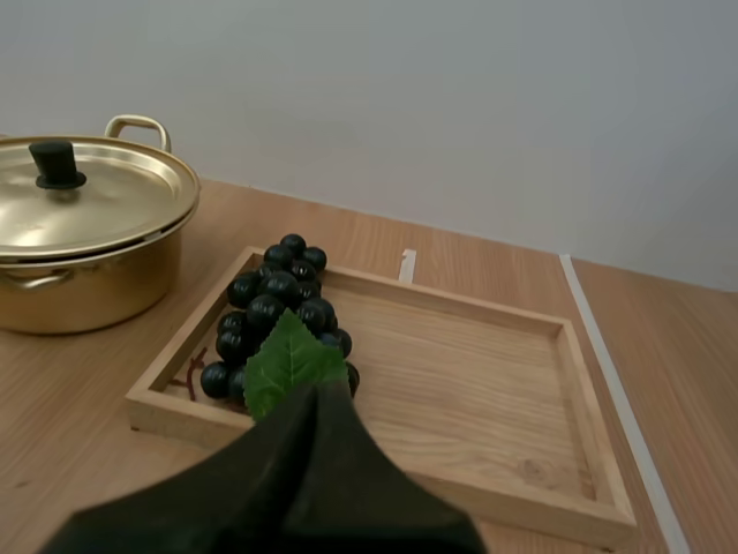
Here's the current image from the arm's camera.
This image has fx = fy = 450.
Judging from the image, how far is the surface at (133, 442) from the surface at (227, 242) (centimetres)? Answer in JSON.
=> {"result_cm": 20.7}
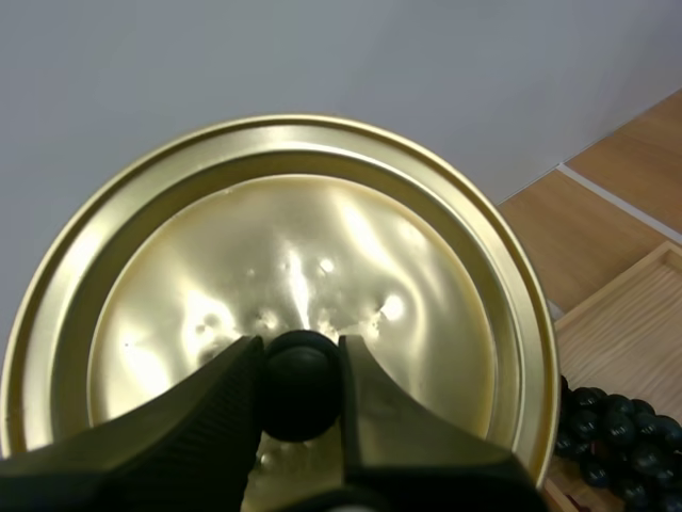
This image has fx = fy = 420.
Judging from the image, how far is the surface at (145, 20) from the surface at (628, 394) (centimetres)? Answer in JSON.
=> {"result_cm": 42.9}
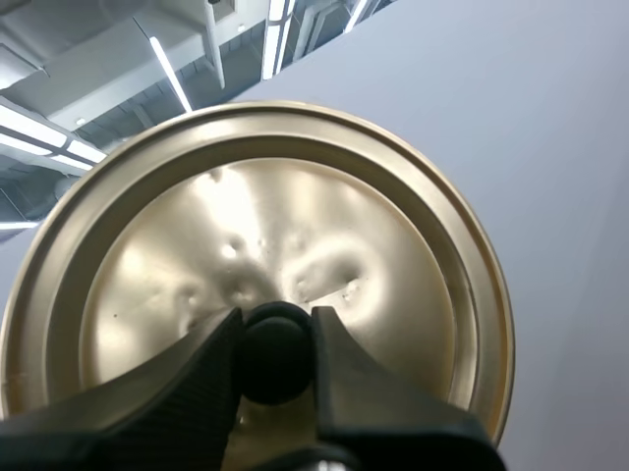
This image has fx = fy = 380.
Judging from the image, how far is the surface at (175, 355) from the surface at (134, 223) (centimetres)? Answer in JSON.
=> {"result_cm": 7.8}
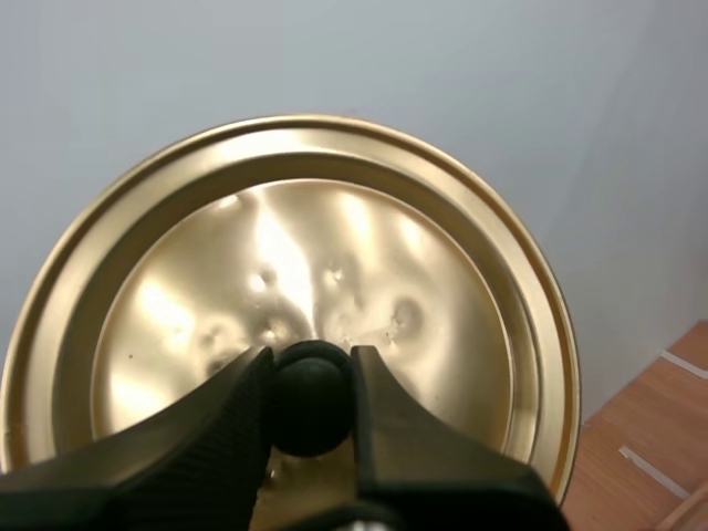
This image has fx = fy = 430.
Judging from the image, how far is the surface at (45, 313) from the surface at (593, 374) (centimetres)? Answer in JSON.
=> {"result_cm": 64.1}
